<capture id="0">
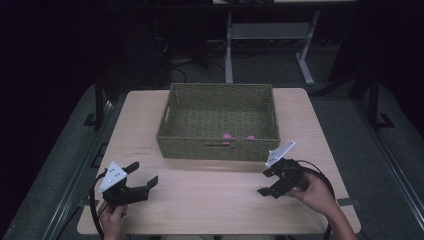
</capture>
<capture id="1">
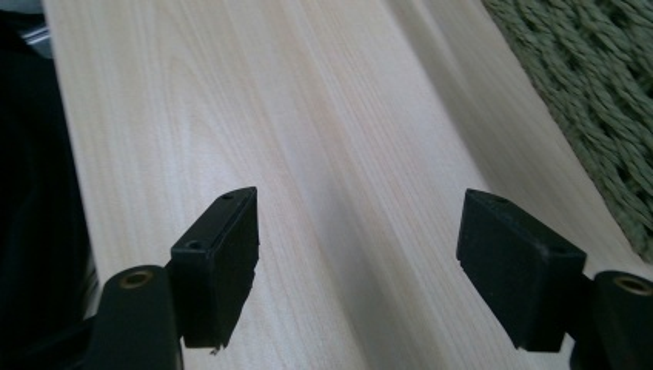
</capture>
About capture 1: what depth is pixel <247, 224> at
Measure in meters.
It's roughly 0.088 metres from the lens.
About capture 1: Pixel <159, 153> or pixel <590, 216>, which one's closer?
Pixel <590, 216> is in front.
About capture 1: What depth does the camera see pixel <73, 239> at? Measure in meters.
The depth is 0.242 metres.
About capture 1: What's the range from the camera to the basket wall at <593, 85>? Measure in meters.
It's 0.128 metres away.
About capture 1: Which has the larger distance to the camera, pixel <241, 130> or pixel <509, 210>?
That would be pixel <241, 130>.
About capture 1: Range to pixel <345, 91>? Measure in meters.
Its depth is about 0.172 metres.
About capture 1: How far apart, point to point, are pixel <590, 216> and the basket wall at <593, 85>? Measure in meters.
Straight line: 0.054 metres.
